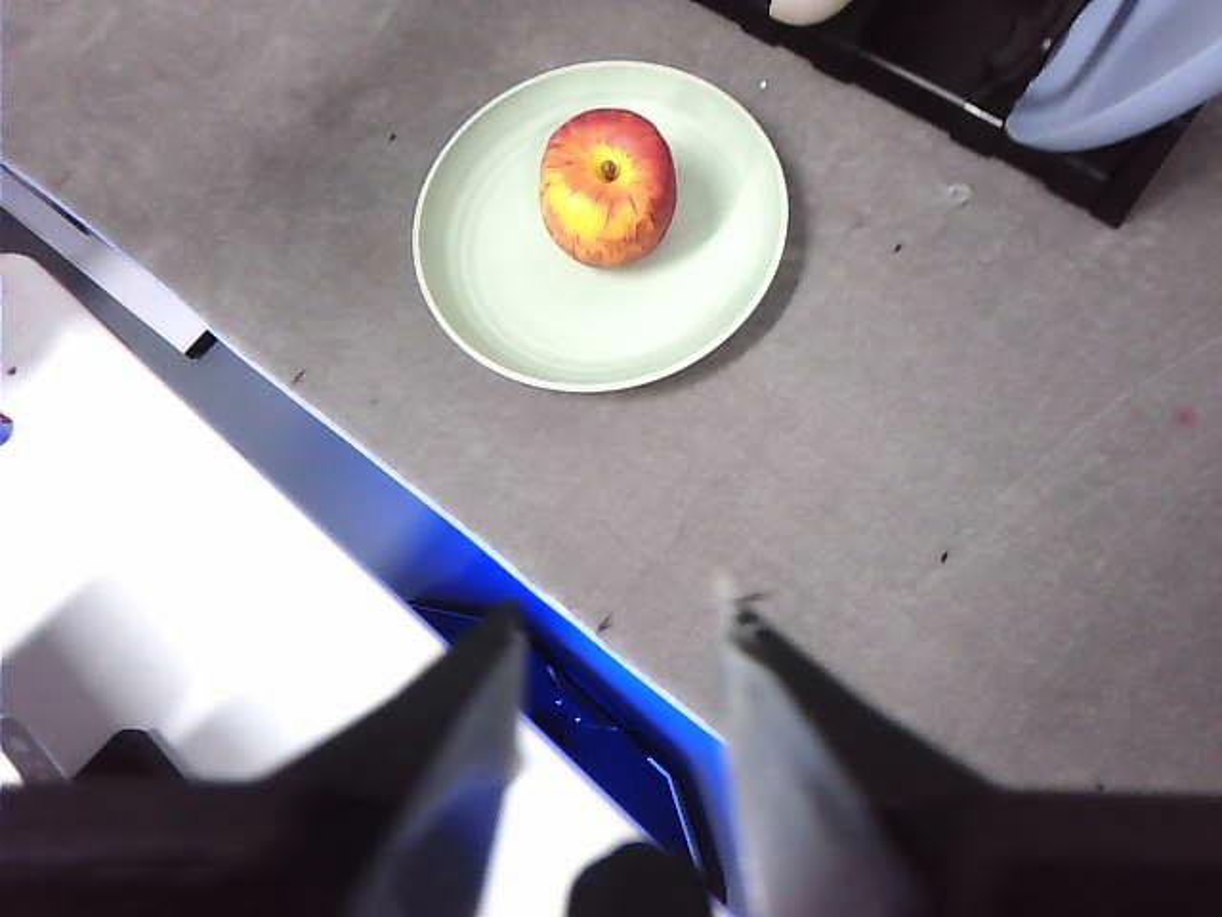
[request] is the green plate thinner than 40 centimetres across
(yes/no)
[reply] Yes
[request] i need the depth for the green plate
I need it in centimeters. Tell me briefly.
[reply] Measured from the camera, the green plate is 46.0 centimetres away.
